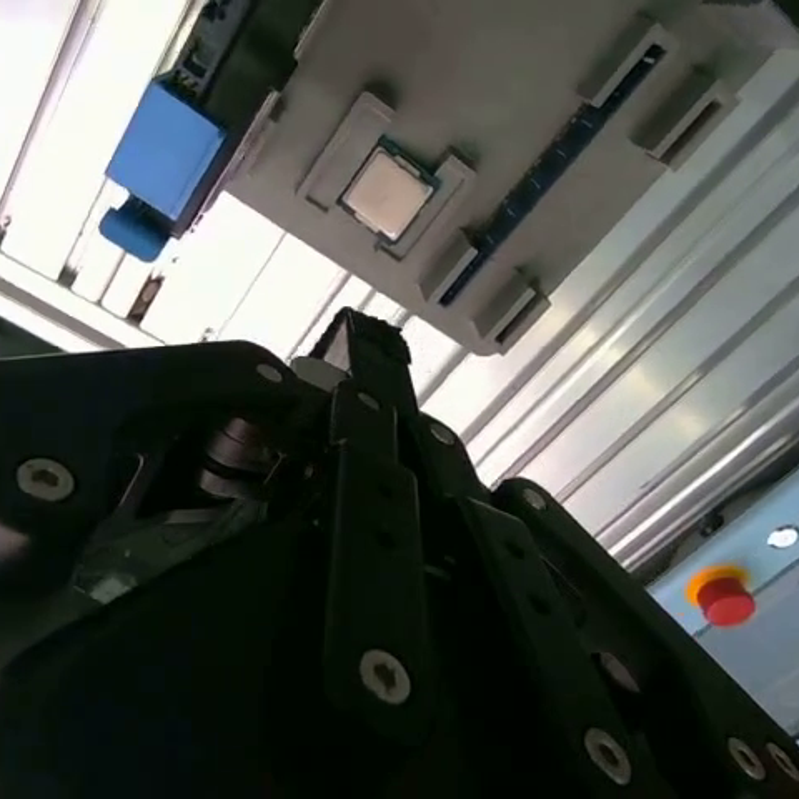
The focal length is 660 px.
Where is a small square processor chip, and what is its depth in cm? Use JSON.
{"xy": [385, 192], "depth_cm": 30.5}
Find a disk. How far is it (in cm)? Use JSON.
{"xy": [167, 150], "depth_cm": 15.9}
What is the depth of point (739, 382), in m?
0.37
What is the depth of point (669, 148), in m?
0.28
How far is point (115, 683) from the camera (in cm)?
5.9
